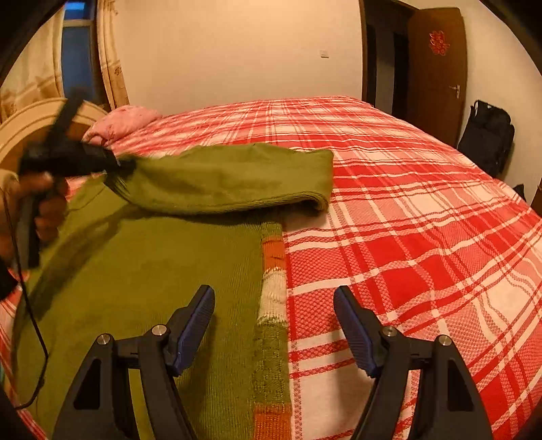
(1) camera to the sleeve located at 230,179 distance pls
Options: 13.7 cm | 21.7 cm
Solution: 21.7 cm
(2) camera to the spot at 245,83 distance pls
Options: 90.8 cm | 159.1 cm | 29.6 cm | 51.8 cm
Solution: 159.1 cm
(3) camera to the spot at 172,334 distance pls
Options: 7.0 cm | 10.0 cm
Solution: 7.0 cm
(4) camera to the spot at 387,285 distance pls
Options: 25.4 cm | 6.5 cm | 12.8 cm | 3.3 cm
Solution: 12.8 cm
